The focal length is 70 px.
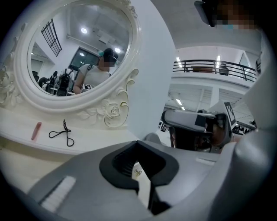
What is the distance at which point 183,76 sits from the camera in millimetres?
2137

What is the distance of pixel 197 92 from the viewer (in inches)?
94.07

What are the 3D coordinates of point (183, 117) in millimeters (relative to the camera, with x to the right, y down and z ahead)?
(66, 10, 81)

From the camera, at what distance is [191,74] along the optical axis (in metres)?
1.930

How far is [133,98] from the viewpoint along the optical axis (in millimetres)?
370

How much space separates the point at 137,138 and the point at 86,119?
238 millimetres

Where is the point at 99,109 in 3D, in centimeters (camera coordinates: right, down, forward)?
(-14.8, -0.2, 23.8)

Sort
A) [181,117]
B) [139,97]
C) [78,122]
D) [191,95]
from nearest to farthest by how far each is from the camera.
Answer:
1. [181,117]
2. [78,122]
3. [139,97]
4. [191,95]

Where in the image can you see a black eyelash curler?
[66, 131]

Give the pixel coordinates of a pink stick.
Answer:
(36, 130)

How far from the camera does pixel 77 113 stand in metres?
0.185

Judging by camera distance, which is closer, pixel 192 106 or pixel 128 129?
pixel 128 129

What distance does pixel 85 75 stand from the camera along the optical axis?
0.196 meters

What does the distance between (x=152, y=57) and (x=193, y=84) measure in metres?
2.607

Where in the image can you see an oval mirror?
(78, 51)

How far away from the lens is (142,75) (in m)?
0.370

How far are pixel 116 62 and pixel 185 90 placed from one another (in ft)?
11.435

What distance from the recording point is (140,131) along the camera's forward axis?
1.645 feet

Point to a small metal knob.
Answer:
(137, 172)

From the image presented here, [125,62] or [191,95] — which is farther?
[191,95]

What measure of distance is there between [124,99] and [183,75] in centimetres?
301.0
